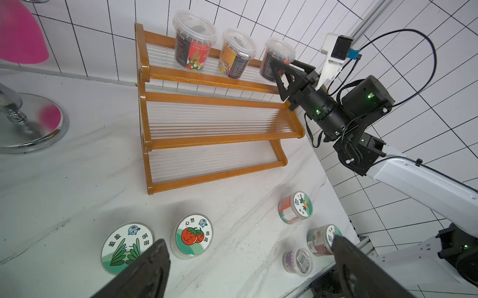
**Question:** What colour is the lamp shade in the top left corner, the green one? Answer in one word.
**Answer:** Pink

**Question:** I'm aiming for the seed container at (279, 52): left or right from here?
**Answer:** right

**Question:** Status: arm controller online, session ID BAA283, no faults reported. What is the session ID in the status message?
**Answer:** BAA283

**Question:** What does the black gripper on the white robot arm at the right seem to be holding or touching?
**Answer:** a clear plastic container

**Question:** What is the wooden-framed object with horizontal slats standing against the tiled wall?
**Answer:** a rack

